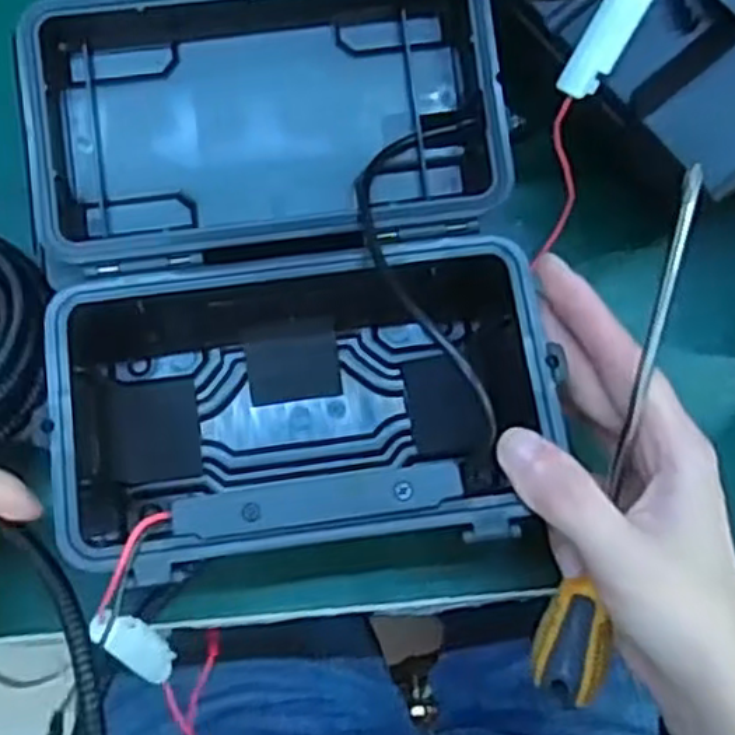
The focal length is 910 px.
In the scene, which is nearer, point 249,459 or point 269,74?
point 269,74

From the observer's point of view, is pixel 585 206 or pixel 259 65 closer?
pixel 259 65

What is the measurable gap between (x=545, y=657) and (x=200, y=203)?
0.757 feet

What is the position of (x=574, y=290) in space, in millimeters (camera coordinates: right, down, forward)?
(74, -28, 332)

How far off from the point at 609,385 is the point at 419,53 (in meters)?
0.15

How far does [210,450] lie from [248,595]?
6.2 cm

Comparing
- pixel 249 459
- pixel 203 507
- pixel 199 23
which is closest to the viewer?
pixel 203 507

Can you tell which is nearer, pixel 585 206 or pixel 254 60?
pixel 254 60

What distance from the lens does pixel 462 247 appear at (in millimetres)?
338

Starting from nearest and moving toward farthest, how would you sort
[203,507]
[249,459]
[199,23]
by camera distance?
[203,507] → [199,23] → [249,459]

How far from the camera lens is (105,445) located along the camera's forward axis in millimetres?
380

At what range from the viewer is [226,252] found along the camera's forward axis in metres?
0.33

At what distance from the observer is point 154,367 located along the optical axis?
1.302 ft

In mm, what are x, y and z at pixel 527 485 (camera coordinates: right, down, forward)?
(53, 38, 318)

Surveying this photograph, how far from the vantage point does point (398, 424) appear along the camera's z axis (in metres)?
0.40

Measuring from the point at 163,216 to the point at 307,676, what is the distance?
316 mm

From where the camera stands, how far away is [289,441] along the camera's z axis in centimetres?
39.5

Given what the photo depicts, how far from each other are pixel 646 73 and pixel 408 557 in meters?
0.22

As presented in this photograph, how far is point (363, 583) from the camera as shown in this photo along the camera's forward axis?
39.8 centimetres

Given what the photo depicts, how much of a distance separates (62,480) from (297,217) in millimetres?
131

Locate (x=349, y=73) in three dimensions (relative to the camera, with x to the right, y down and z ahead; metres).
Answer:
(-0.007, -0.120, 0.360)

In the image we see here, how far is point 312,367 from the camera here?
40.0cm

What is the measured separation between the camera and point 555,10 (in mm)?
356
